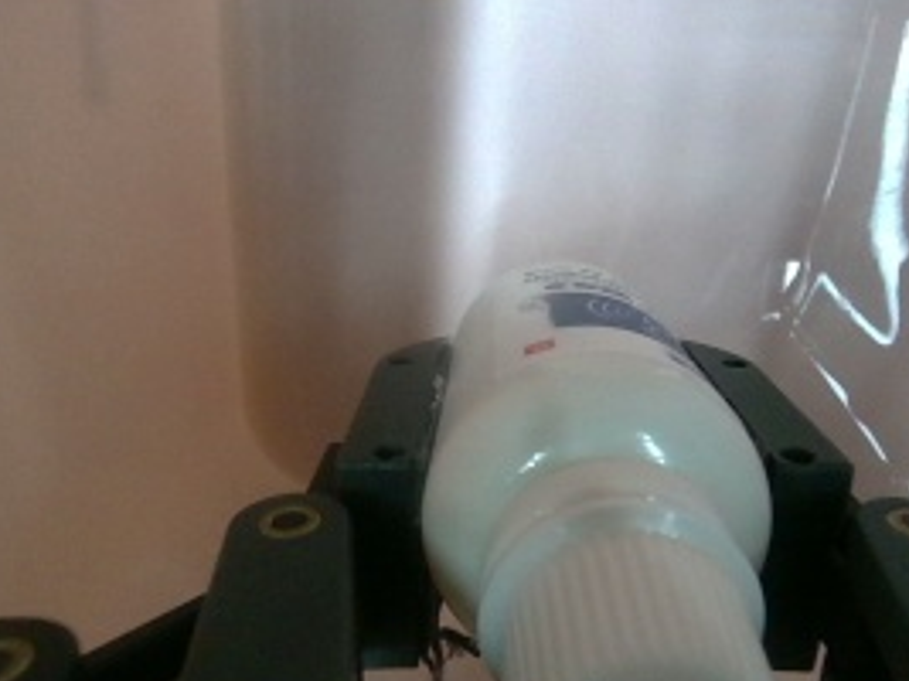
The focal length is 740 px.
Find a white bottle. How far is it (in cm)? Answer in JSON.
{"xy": [594, 509], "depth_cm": 6.4}
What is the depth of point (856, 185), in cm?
11.7
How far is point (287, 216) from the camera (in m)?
0.124
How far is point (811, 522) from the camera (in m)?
0.077
